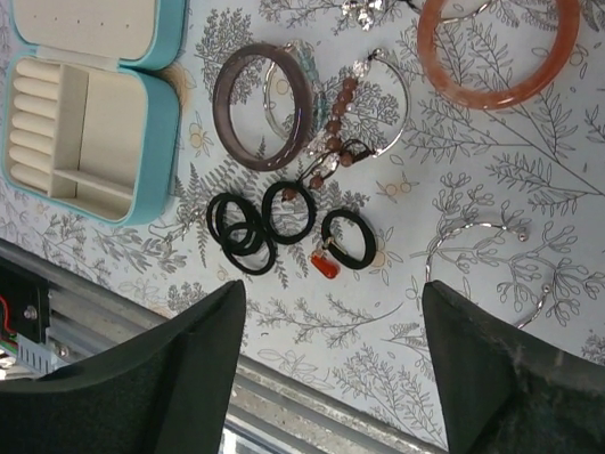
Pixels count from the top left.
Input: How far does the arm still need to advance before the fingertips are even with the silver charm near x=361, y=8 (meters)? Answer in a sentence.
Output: Depth-wise, along the approach, the silver charm near x=361, y=8 lies in front of the fingers by 0.174 m.
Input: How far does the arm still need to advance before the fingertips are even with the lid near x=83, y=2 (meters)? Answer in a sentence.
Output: Depth-wise, along the approach, the lid near x=83, y=2 lies in front of the fingers by 0.236 m.
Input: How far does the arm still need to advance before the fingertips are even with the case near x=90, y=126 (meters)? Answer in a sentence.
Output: Depth-wise, along the approach, the case near x=90, y=126 lies in front of the fingers by 0.206 m.
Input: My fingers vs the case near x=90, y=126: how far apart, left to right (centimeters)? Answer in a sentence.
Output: The side offset from the fingertips to the case near x=90, y=126 works out to 19.4 cm left.
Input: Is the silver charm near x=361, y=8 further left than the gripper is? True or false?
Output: False.
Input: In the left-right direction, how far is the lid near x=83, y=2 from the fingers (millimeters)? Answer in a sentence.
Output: Relative to the jaws, the side-to-side position of the lid near x=83, y=2 is 176 mm left.
